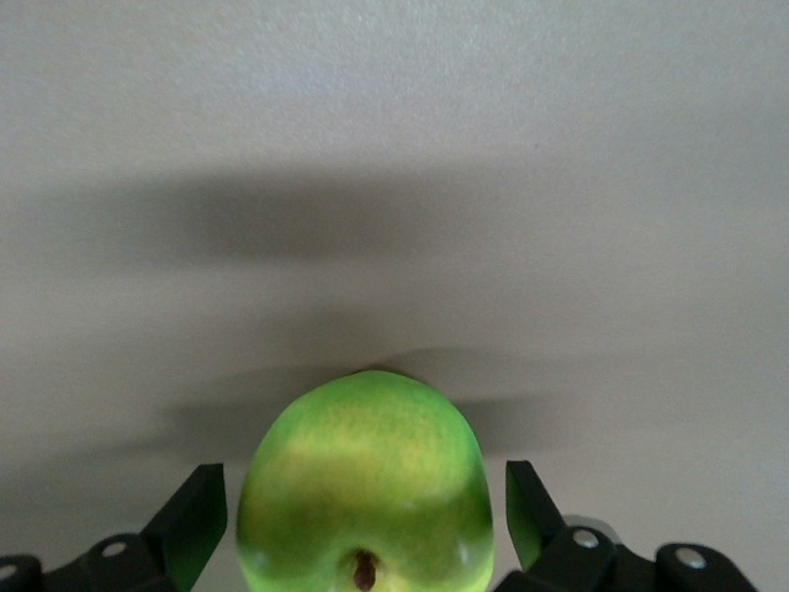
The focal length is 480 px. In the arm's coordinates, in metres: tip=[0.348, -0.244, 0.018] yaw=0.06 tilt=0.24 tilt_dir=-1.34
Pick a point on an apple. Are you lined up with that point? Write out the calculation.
Apple: pixel (365, 496)
Where the gripper would land: (365, 471)
Error right in the picture ≈ 0.001 m
Error up in the picture ≈ 0.018 m (measured parallel to the ground, though from here the point appears below the landing spot)
Picture right, in the arm's axes = (cos(yaw), sin(yaw)) = (cos(0.06), sin(0.06)) = (0.998, 0.060)
Picture up, in the arm's axes = (-sin(yaw), cos(yaw)) = (-0.060, 0.998)
Move = error right × picture right + error up × picture up = 0.001 × (0.998, 0.060) + 0.018 × (-0.060, 0.998) = (0.000, 0.018) m
Goal = tip + move = (0.348, -0.244) + (0.000, 0.018) = (0.348, -0.226) m
Distance to move = √(0.000² + 0.018²) = 0.018 m
Lined up (within 0.02 m)? 0.018 < 0.02, so yes
